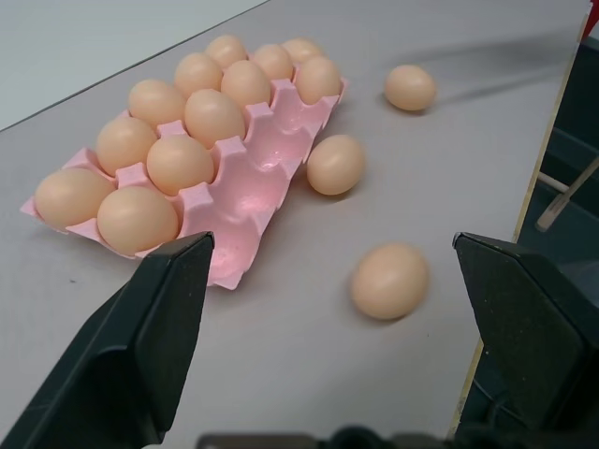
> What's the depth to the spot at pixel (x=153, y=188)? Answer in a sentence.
The spot at pixel (x=153, y=188) has a depth from the camera of 22.0 centimeters.
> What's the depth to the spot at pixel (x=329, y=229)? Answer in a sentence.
The spot at pixel (x=329, y=229) has a depth from the camera of 24.4 centimeters.
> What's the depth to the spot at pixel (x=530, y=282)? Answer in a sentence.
The spot at pixel (x=530, y=282) has a depth from the camera of 7.2 centimeters.
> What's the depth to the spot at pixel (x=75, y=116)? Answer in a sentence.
The spot at pixel (x=75, y=116) has a depth from the camera of 30.5 centimeters.
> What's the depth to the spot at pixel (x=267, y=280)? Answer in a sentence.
The spot at pixel (x=267, y=280) has a depth from the camera of 21.7 centimeters.
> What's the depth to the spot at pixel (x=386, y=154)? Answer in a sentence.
The spot at pixel (x=386, y=154) has a depth from the camera of 29.7 centimeters.
